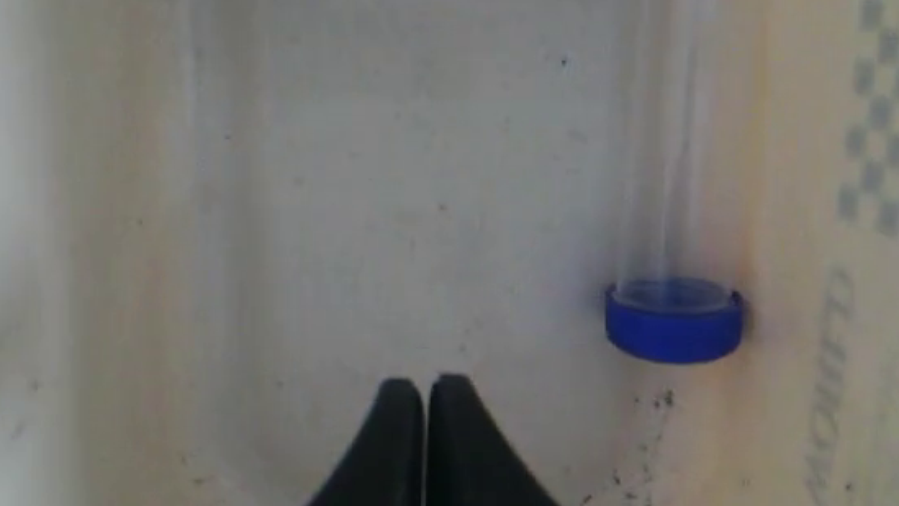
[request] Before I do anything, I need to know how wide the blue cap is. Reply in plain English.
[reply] My estimate is 3.4 cm.
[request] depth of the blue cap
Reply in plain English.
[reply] It's about 20.2 cm away.
